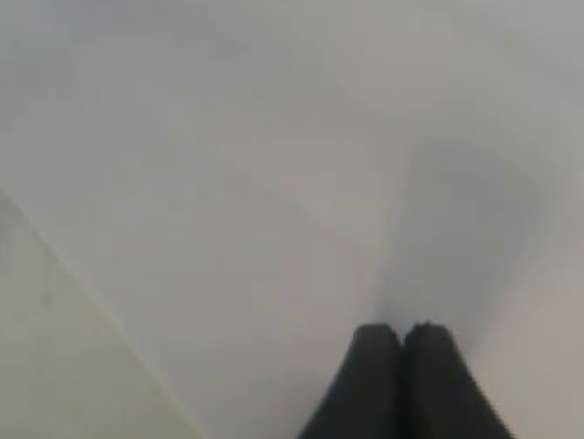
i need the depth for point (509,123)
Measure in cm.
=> 14.3 centimeters
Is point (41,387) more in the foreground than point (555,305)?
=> Yes
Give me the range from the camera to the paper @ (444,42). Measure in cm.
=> 14.1 centimeters
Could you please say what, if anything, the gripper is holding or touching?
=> Nothing can be seen held between the fingertips, and it's unclear whether they are touching the pale surface.
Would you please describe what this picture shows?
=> A blurry close-up shows two dark gripper fingertips in front of a smooth, pale grey-white surface, with a slightly greenish area in the lower left corner.
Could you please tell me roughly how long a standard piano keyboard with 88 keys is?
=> About 1.2 metres.
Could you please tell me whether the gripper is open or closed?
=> It looks closed.
